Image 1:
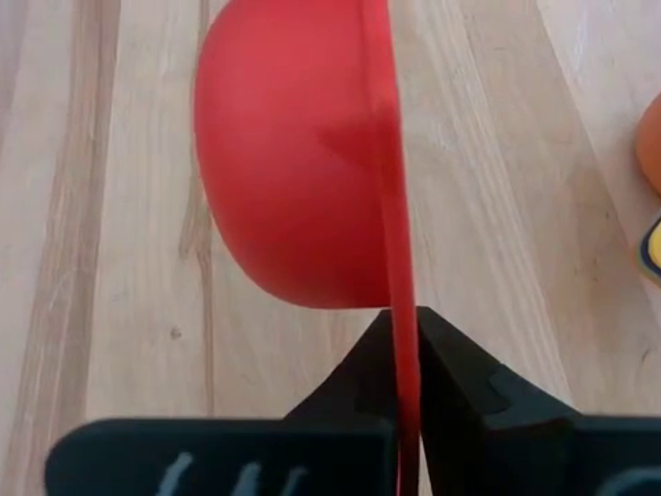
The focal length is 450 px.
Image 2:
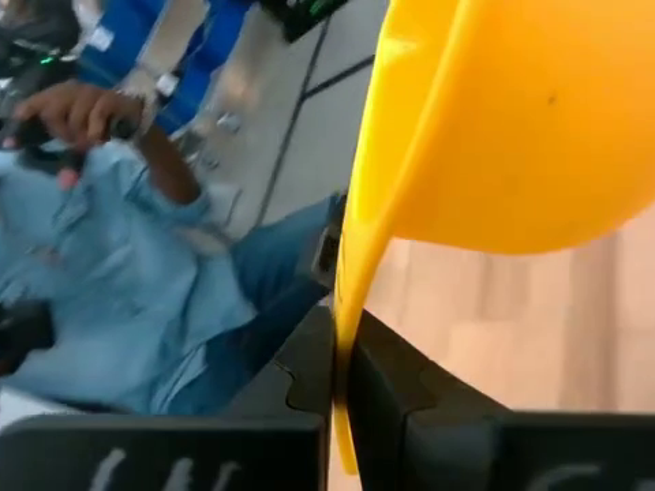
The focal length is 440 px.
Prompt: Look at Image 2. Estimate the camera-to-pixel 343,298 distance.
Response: I'd say 9 cm.

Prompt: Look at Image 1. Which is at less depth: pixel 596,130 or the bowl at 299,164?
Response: The bowl at 299,164 is closer.

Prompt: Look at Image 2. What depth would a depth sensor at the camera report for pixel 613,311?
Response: Estimated at 23 cm.

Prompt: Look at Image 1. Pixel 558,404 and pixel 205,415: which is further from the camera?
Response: Pixel 205,415, it's more distant.

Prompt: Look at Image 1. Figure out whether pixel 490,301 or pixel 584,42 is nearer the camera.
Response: Pixel 490,301 is closest.

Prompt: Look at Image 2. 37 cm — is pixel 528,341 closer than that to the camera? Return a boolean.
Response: true

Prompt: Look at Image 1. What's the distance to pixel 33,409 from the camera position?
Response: That's 17 cm.

